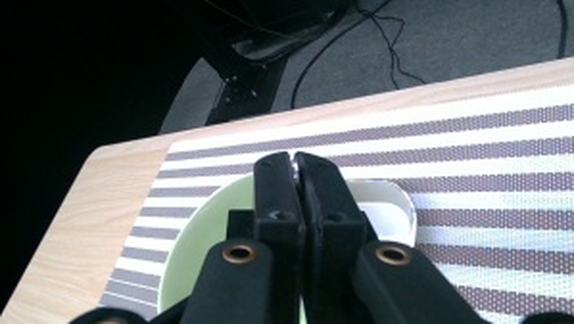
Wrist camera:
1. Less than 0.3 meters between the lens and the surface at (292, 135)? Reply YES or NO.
NO.
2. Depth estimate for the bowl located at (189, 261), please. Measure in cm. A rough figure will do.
26 centimeters.
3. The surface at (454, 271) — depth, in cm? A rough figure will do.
24 centimeters.
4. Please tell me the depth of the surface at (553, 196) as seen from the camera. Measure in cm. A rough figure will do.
23 centimeters.
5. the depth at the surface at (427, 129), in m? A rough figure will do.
0.29 meters.
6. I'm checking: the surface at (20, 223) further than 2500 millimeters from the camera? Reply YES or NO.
NO.
